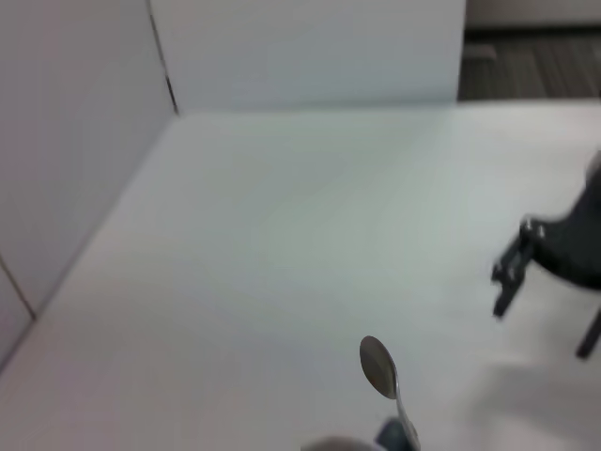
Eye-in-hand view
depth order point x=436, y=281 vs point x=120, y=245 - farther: point x=120, y=245
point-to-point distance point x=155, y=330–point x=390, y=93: 46.8 centimeters
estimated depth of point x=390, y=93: 79.0 centimeters
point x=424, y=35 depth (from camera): 73.3 centimeters
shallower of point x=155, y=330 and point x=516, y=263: point x=516, y=263
